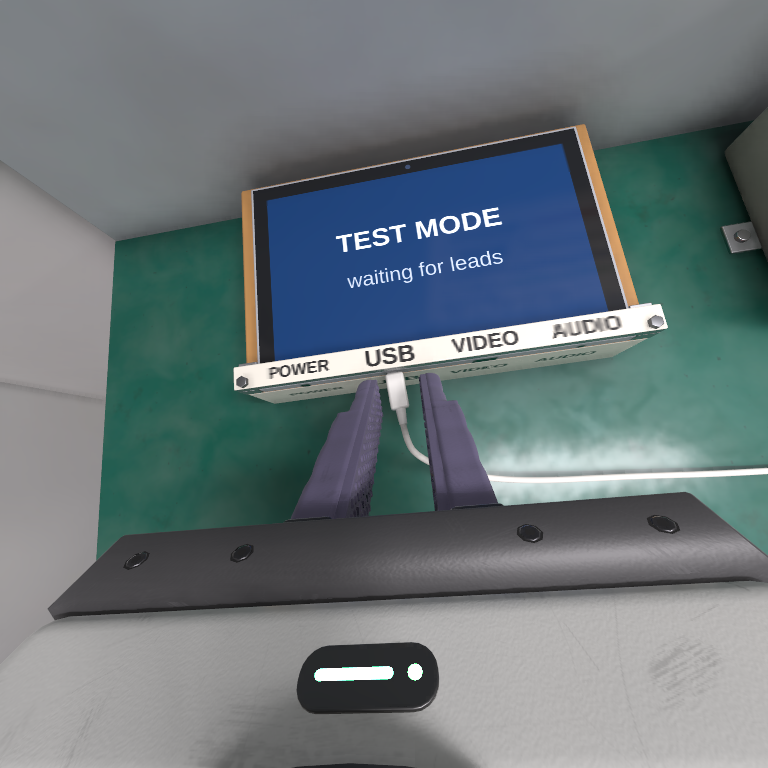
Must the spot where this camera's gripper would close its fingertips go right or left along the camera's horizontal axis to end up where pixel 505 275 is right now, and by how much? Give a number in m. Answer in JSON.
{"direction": "right", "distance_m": 0.070}

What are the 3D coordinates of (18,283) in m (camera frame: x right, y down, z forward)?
(-0.441, -0.121, 0.415)

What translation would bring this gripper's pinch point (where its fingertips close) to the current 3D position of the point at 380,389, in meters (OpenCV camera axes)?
(-0.013, -0.002, 0.070)

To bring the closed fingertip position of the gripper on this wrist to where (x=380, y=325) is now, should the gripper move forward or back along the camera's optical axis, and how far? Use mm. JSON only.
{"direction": "forward", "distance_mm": 23}

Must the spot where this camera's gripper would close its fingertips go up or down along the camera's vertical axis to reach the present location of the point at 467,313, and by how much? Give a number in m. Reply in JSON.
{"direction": "up", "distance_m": 0.053}

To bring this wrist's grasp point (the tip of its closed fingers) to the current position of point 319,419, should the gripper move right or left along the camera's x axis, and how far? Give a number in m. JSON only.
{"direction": "left", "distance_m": 0.062}

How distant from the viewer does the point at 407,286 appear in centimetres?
23.4

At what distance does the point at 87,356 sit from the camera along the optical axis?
657 mm

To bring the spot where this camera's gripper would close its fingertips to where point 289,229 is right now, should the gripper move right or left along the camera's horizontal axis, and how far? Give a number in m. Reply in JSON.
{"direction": "left", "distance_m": 0.080}

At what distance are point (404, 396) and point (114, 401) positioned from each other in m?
0.265

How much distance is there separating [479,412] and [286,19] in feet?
0.877

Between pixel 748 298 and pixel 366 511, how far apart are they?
331 mm

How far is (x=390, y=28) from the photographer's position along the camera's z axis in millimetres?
198

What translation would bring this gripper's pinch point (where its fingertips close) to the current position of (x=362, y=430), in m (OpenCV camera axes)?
(-0.019, 0.013, -0.065)

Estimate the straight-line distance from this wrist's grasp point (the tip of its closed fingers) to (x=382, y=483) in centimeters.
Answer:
8.9

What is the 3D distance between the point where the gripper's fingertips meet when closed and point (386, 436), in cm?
7.2

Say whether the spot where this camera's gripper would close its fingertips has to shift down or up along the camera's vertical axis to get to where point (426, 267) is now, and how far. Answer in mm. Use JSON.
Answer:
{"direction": "up", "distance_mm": 86}

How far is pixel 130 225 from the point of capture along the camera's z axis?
0.322 meters

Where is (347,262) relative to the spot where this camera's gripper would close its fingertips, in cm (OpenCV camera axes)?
(-3.6, -9.3, 3.5)

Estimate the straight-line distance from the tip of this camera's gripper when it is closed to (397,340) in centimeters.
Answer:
4.0
